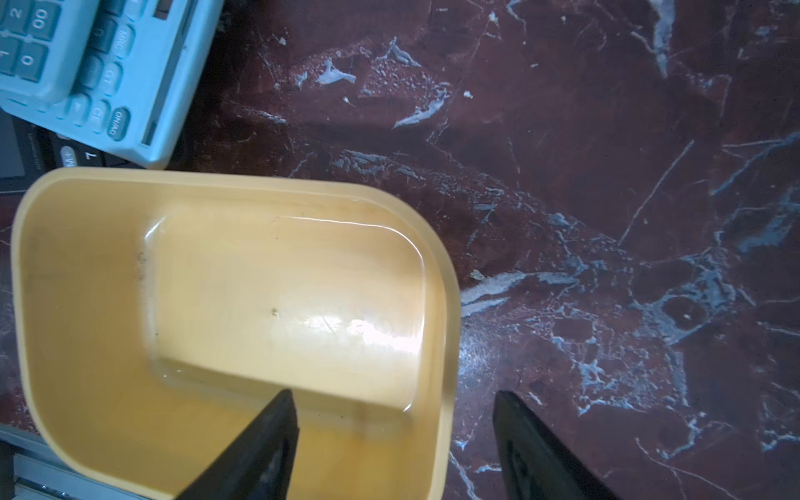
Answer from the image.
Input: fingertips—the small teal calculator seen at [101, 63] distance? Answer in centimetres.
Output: 24.4 cm
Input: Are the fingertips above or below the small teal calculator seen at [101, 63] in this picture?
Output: below
